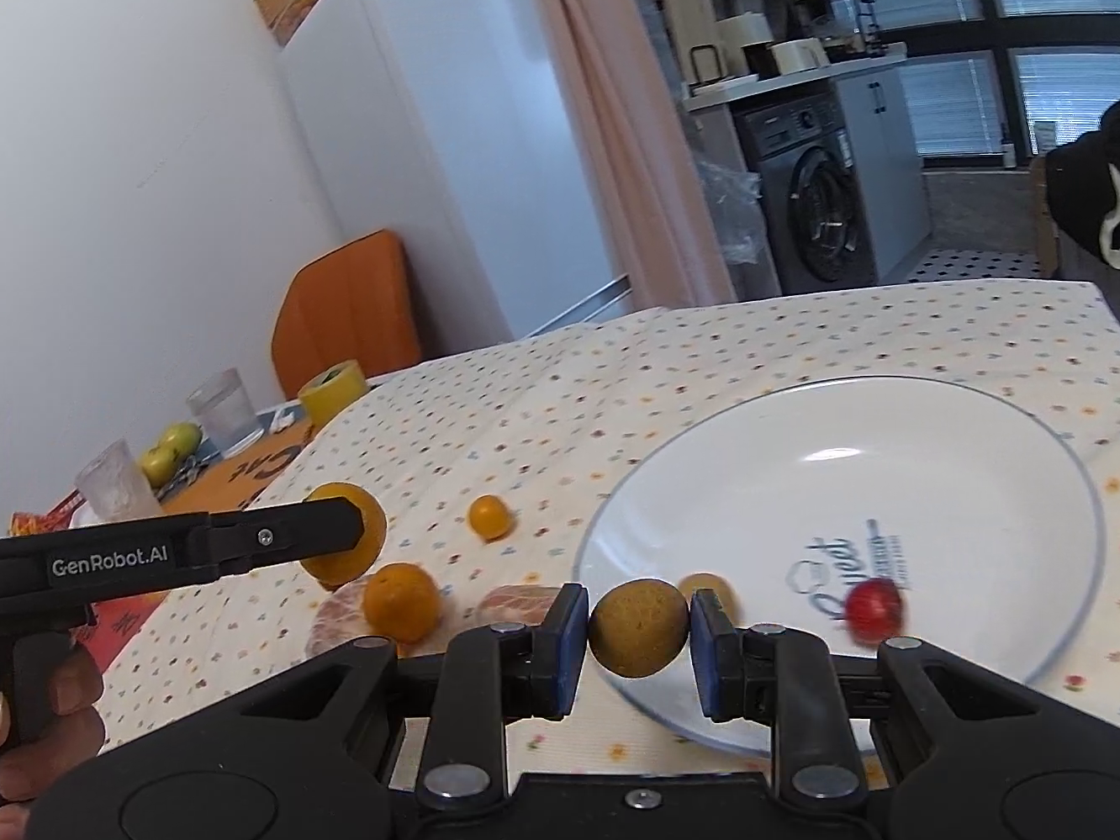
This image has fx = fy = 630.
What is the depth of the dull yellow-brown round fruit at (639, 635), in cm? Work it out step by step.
Physical size ≈ 2.1 cm
Edge pixels: (639, 579), (639, 678)
Size in the image = 678 - 579 = 99 px
Depth = focal length × physical size / size in the image = 630 × 2.1 / 99 = 13.4 cm
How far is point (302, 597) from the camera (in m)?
0.36
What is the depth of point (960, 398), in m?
0.27
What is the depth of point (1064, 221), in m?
0.86
